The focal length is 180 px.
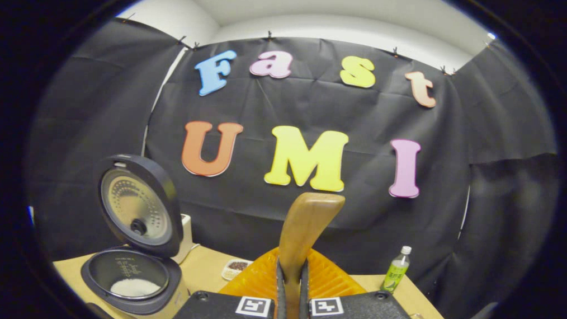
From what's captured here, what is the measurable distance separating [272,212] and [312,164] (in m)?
0.29

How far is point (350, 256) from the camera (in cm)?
66.9

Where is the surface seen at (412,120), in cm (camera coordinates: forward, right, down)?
(73.1, 65.7, -25.3)

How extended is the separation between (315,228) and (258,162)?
28.15 inches

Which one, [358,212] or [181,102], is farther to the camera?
[181,102]

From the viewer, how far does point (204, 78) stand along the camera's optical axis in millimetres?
867

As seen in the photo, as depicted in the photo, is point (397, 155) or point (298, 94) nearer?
point (397, 155)

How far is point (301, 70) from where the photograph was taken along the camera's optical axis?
829mm

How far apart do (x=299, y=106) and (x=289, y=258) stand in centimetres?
81.0

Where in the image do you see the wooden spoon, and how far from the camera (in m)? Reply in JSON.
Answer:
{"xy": [306, 225], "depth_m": 0.086}

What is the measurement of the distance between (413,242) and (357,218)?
0.35 meters

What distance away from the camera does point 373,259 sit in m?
0.64

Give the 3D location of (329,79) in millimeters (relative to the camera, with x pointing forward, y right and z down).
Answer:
(811, 227, -464)

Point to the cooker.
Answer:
(128, 278)

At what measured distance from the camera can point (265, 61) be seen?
2.808 feet

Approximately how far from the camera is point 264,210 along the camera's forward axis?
0.75 meters

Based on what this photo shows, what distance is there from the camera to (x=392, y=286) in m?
0.34

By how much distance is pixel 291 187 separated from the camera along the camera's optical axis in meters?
0.76
